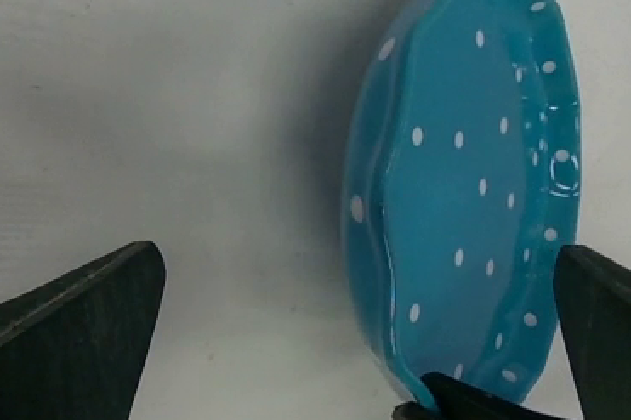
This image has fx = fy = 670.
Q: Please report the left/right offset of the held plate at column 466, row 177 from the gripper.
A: 4.1 centimetres right
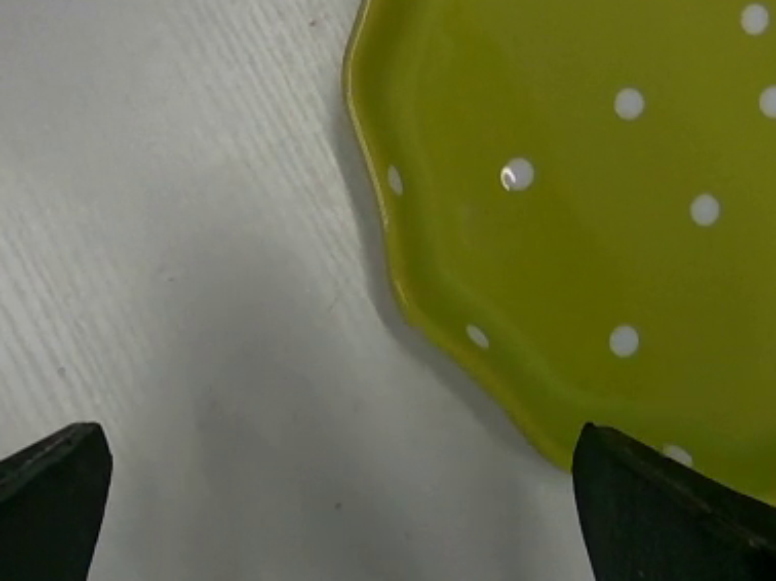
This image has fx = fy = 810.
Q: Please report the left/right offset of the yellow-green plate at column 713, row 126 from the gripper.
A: 9.0 centimetres right
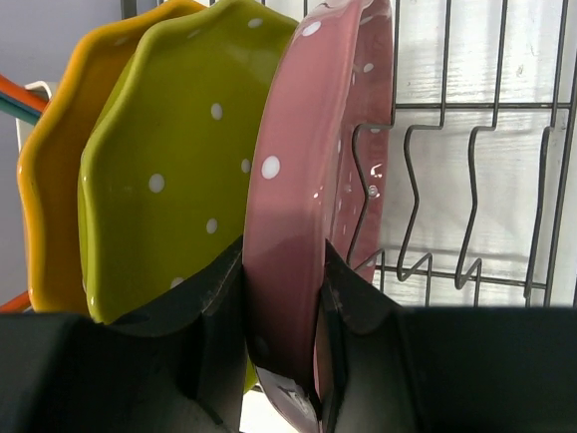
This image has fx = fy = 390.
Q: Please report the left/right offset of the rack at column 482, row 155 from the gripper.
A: 12.5 centimetres right
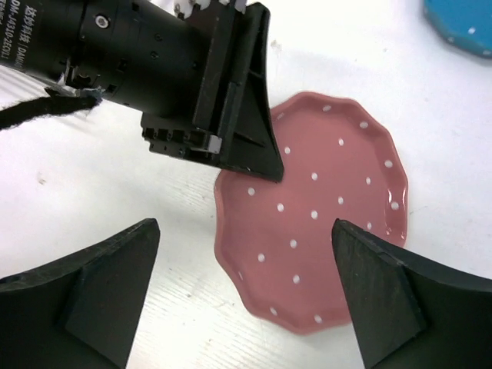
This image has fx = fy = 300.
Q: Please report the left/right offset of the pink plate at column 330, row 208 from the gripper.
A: 7.4 centimetres right
